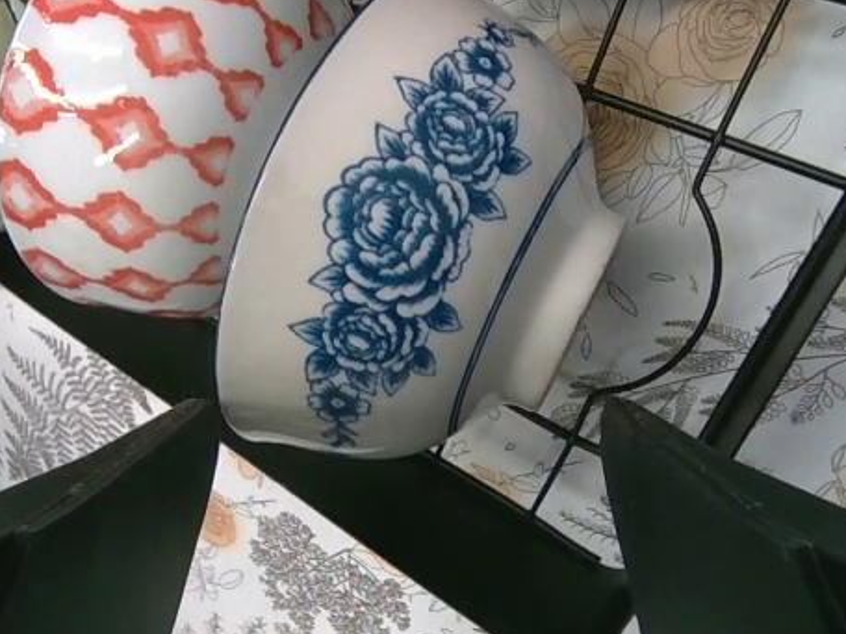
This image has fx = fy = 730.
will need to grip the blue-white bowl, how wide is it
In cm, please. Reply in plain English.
The width of the blue-white bowl is 6.8 cm.

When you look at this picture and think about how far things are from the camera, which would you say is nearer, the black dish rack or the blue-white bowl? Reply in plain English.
Between the black dish rack and the blue-white bowl, the one more in the foreground is the blue-white bowl.

